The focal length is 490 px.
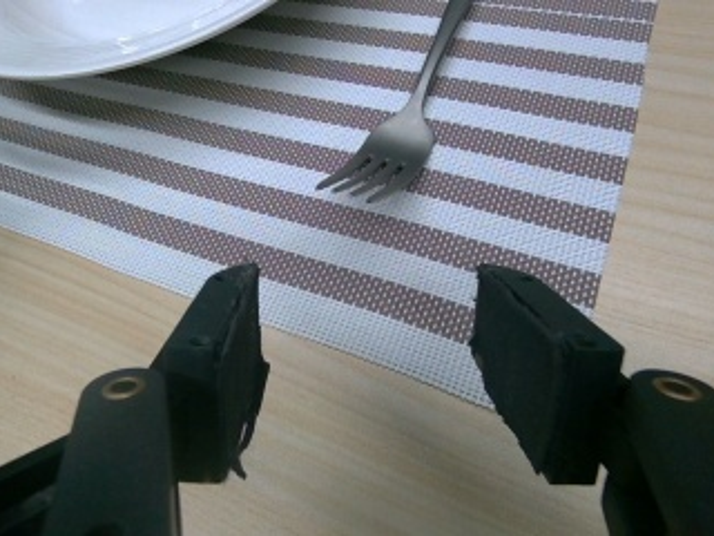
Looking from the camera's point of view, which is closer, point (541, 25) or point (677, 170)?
point (677, 170)

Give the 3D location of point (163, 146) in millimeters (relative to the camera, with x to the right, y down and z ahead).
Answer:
(-78, -49, 191)

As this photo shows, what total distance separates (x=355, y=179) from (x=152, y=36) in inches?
3.67

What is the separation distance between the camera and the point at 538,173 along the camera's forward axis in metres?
0.165

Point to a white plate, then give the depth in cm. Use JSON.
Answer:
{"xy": [76, 34], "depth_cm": 21.9}

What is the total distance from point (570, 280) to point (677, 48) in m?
0.108

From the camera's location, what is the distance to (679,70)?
0.591 ft

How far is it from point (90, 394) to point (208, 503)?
0.259 ft

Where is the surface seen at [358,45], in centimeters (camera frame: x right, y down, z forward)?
(0.0, -9.4, 20.5)

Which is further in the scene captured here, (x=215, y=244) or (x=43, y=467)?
(x=215, y=244)

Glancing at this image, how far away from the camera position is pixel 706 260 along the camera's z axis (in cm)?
14.6

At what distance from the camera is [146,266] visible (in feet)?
0.540

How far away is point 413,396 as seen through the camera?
0.445ft

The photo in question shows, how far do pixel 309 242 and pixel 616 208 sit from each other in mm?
98

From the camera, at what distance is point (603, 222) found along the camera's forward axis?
15.4cm

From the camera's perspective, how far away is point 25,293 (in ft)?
0.542

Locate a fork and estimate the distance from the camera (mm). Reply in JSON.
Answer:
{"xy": [404, 123], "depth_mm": 178}

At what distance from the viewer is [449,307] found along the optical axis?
0.146 m
